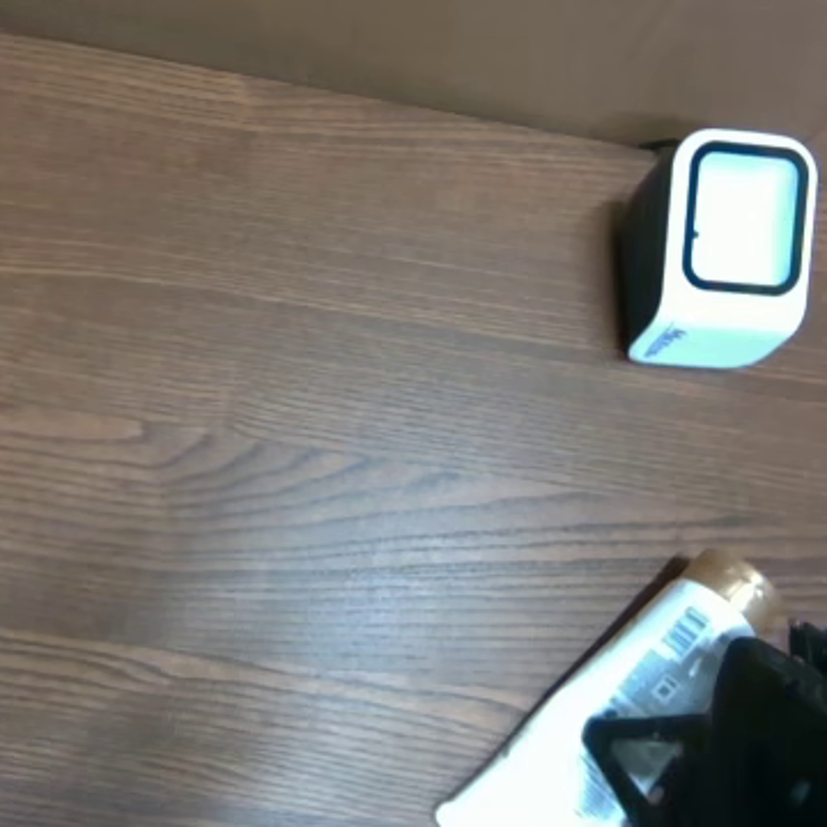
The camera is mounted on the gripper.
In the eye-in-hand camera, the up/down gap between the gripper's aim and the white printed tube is 223 millimetres down.
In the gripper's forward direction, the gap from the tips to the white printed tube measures 218 millimetres.
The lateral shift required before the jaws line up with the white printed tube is 176 millimetres to the right.
